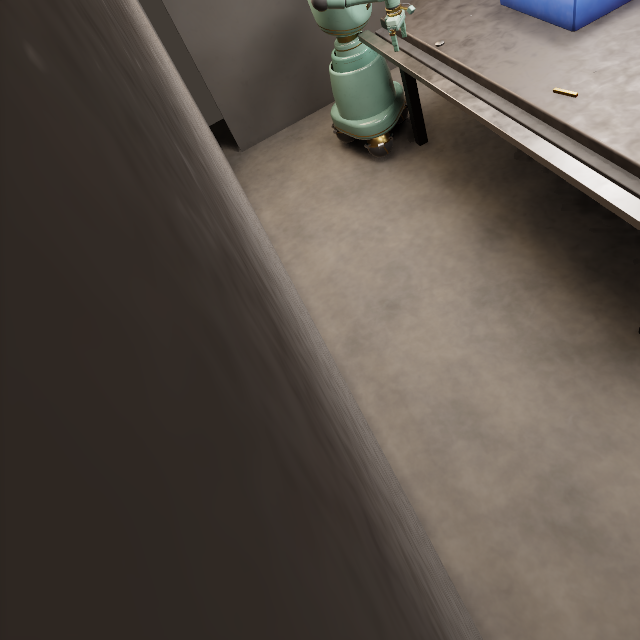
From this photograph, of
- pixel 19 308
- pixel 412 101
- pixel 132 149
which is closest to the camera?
pixel 19 308

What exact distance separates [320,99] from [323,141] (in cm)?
45.3

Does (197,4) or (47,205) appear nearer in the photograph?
(47,205)

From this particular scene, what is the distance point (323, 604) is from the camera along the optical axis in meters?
0.13

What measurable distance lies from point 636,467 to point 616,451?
0.07 meters

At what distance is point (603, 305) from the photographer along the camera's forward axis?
2.05 meters

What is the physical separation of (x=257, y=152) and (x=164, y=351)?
149.33 inches

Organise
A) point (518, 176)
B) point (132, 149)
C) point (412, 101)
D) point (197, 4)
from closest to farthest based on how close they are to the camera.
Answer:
point (132, 149)
point (518, 176)
point (412, 101)
point (197, 4)

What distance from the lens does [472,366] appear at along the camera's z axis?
81.75 inches

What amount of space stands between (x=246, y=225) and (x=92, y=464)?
847 mm

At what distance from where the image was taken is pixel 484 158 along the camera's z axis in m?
2.82

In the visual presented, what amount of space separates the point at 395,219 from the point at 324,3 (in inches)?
42.62

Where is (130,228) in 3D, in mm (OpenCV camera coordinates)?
(-53, -25, 140)

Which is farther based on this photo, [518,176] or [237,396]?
[518,176]

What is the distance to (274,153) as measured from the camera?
359.3 cm

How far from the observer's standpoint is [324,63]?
3.55 metres

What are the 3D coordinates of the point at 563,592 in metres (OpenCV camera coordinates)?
(0.732, 0.820, 1.525)

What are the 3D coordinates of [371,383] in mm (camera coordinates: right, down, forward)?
(222, 274, 2187)

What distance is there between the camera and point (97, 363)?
0.08 metres

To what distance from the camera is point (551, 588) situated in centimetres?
154.1

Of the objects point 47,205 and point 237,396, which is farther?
point 237,396

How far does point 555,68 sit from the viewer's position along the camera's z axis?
72.57 inches

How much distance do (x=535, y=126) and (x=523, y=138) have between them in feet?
0.39
